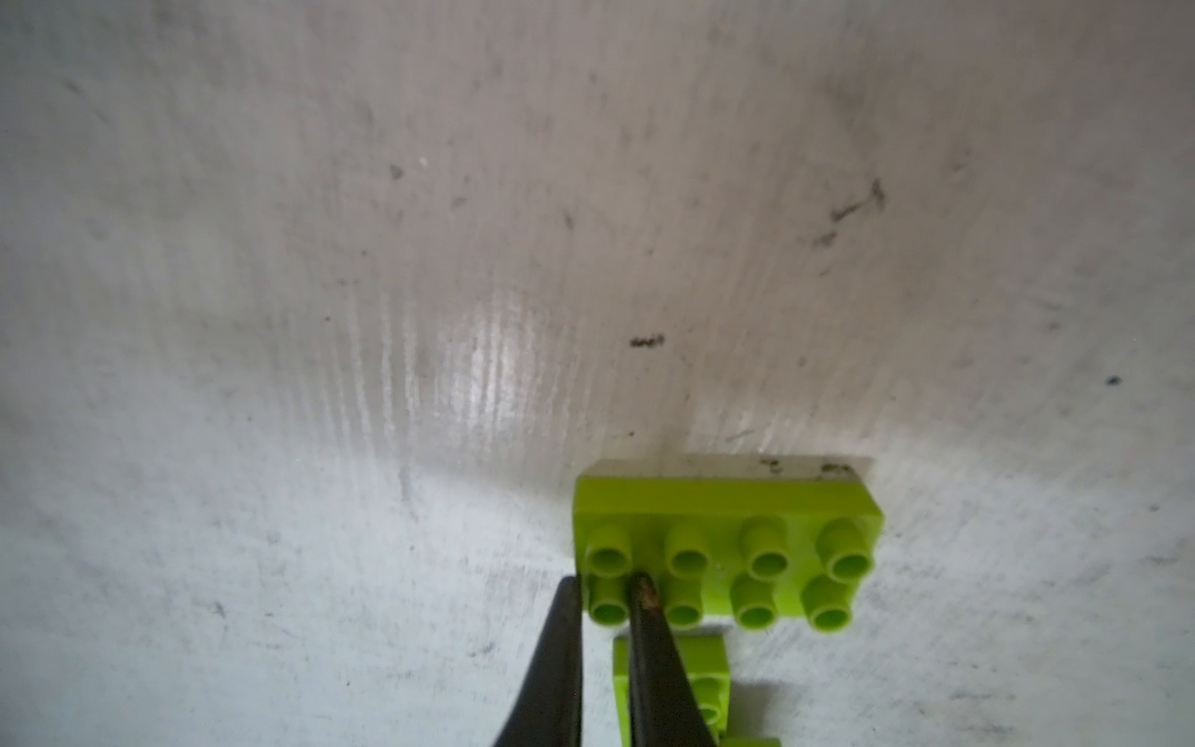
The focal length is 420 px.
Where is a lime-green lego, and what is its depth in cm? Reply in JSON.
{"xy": [757, 551], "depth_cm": 8.6}
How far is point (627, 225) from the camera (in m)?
0.072
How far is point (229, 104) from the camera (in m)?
0.064
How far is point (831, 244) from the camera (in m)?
0.074
